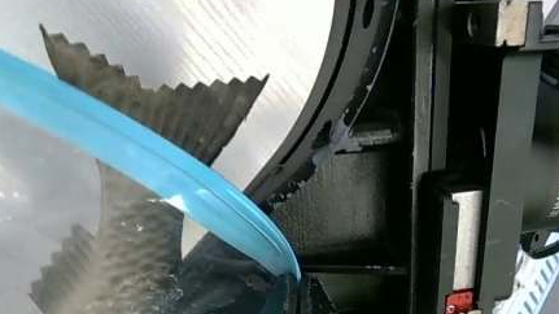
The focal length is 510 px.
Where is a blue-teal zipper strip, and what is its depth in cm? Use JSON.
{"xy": [0, 77], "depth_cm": 10.0}
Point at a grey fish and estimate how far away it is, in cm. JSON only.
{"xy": [107, 291], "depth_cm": 14.5}
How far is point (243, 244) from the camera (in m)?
0.14
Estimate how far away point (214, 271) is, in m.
0.15
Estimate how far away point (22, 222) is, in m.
0.20
